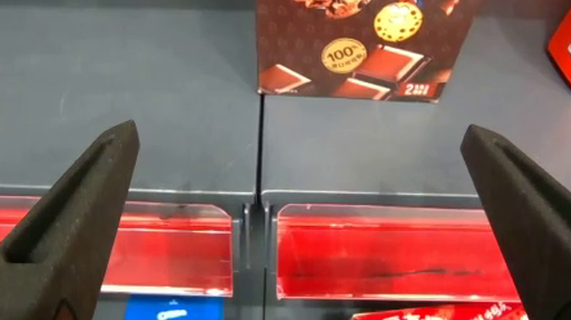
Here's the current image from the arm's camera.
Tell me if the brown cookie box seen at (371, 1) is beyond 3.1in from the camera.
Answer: yes
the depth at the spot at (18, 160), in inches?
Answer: 7.4in
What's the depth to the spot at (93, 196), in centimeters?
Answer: 9.0cm
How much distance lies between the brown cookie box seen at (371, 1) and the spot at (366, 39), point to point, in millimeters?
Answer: 18mm
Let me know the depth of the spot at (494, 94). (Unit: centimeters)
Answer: 22.6cm
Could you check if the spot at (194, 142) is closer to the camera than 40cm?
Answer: yes
